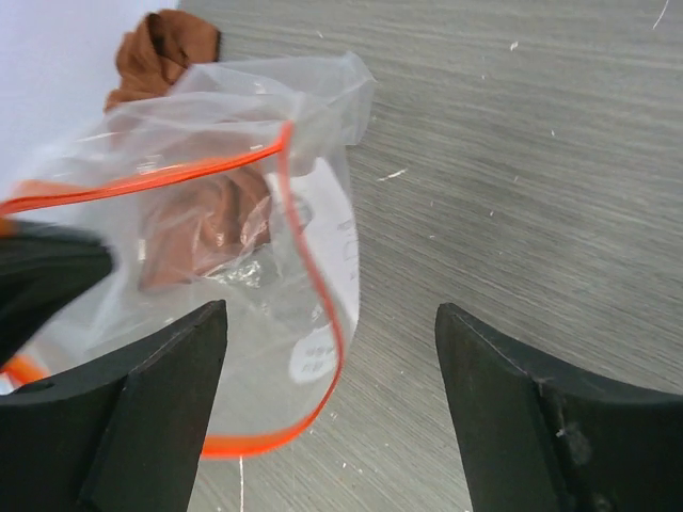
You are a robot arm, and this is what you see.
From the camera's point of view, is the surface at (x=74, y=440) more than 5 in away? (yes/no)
no
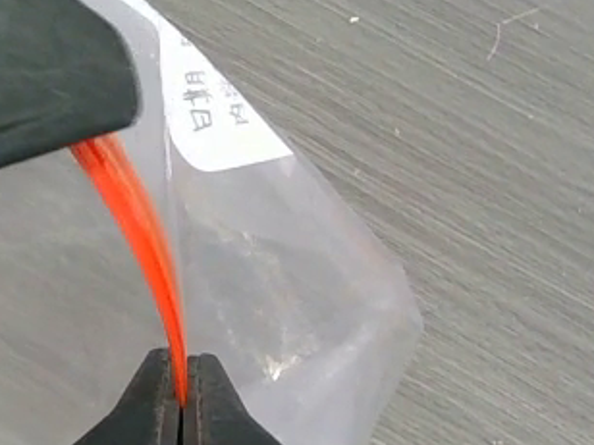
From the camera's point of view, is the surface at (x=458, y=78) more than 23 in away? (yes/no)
no
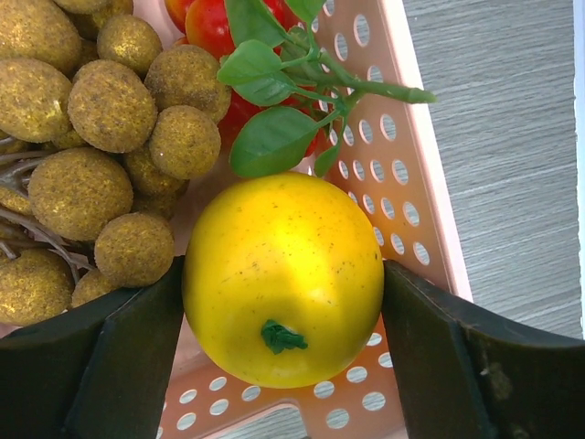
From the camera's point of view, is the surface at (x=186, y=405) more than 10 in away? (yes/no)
no
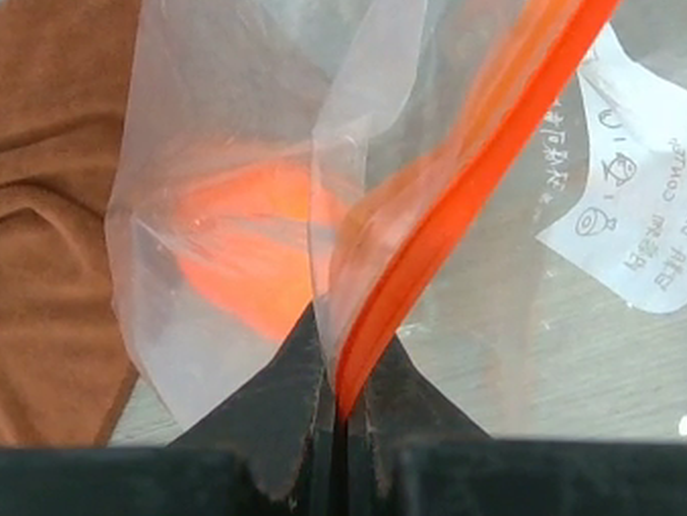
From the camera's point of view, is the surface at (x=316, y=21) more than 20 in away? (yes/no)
no
